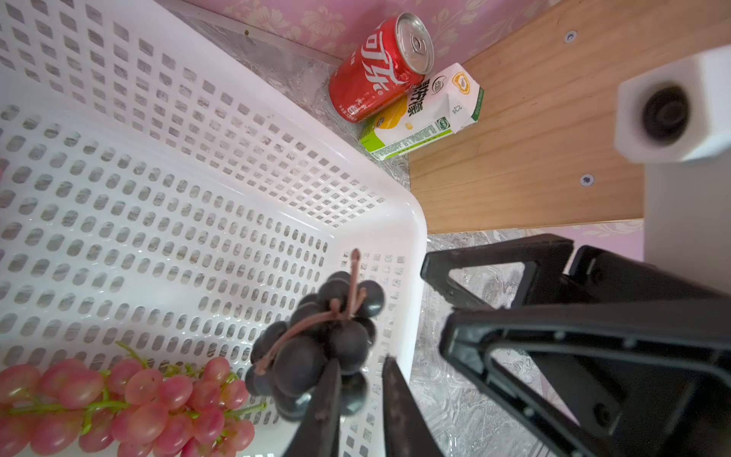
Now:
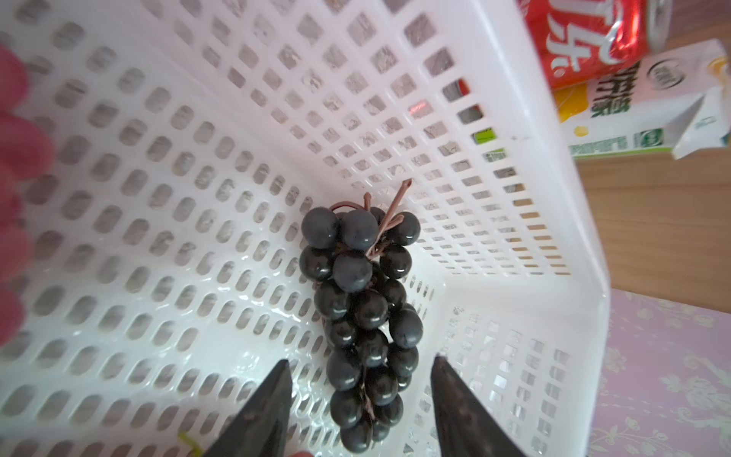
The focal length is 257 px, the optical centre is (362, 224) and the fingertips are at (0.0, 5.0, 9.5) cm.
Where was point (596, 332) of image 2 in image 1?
[419, 241]
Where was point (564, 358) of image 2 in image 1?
[402, 260]
